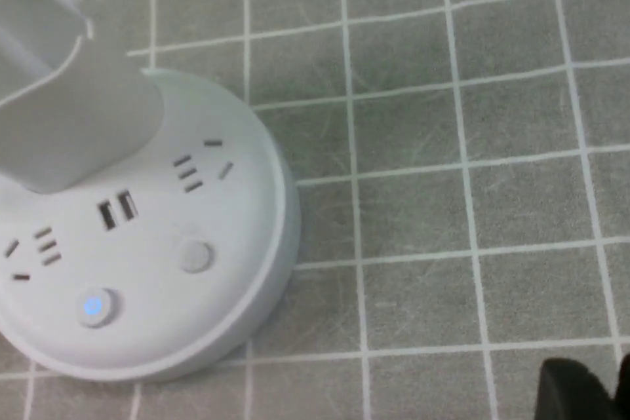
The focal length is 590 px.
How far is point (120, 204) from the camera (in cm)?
23.9
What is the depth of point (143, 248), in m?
0.231
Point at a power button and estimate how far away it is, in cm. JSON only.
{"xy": [96, 302], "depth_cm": 22.5}
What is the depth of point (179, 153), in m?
0.242
